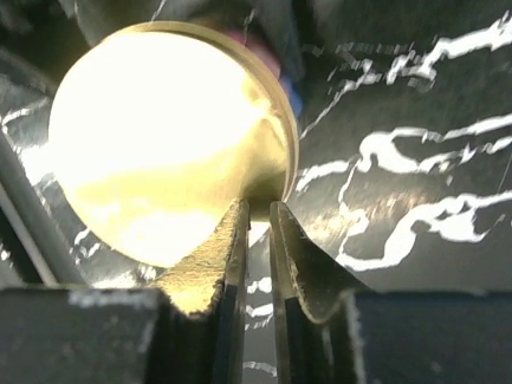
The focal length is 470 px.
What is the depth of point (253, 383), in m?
0.263
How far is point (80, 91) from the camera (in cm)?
14.6
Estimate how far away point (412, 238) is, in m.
0.216
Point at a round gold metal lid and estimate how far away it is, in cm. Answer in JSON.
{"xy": [173, 125], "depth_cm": 14.4}
